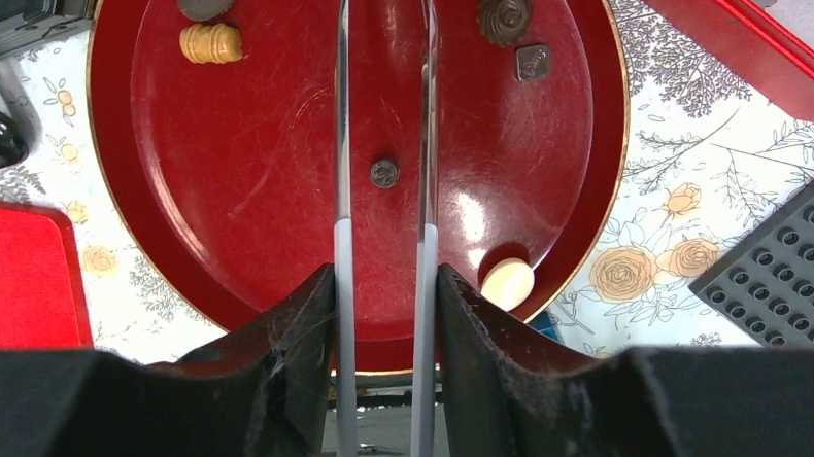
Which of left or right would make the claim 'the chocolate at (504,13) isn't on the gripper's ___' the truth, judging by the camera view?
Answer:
Left
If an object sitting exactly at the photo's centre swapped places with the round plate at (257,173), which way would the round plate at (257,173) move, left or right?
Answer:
Right
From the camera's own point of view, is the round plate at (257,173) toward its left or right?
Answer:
Left
